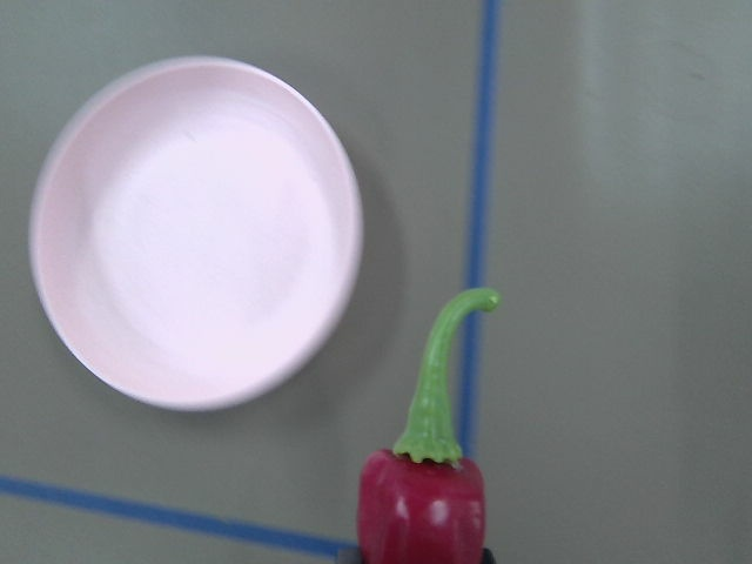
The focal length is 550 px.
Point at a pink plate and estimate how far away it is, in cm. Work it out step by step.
Location: (196, 223)
Edge pixels: (74, 354), (317, 111)
Apparent span = sqrt((317 - 74)^2 + (354 - 111)^2) = 344 px
Real span ≈ 19.9 cm
Distance from the camera = focal length * real span / apparent span = 550 * 19.9 / 344 = 31.8 cm
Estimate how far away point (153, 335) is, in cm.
32.8
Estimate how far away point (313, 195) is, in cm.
33.2
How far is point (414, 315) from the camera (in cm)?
32.0
